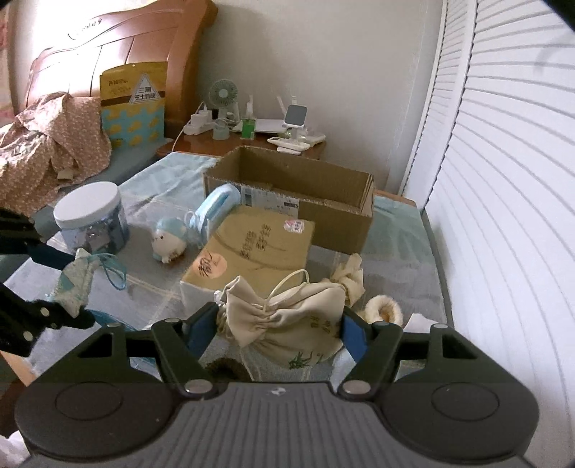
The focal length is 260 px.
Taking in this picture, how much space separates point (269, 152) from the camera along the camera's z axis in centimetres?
42.7

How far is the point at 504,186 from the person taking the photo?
219 millimetres

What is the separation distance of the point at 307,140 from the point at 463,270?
0.69 m

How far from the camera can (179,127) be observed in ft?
2.91

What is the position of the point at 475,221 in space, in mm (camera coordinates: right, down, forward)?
(259, -35, 282)

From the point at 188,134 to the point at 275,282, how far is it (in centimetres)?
86.0

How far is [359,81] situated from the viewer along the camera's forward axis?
80.7cm

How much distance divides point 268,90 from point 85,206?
2.921 ft

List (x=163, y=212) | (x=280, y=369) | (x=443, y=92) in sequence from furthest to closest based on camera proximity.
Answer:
(x=443, y=92) → (x=163, y=212) → (x=280, y=369)

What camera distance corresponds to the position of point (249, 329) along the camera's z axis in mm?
123

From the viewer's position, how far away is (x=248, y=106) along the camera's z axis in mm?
797

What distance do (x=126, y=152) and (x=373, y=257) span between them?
85.2 cm

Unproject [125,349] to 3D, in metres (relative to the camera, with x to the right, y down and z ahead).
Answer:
(-0.046, 0.030, 0.066)

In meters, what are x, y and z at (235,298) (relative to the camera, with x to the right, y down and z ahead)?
(-0.021, 0.024, 0.126)

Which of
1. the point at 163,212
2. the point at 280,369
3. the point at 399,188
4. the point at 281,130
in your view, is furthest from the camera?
the point at 399,188

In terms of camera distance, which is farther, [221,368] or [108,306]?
[108,306]

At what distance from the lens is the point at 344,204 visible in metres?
0.43

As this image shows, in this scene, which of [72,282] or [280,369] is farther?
[280,369]

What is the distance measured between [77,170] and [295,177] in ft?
2.29

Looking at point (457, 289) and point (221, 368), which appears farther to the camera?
point (457, 289)

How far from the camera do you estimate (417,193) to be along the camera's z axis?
28.29 inches

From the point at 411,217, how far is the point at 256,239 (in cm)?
32.5

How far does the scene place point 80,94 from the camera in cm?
94.4
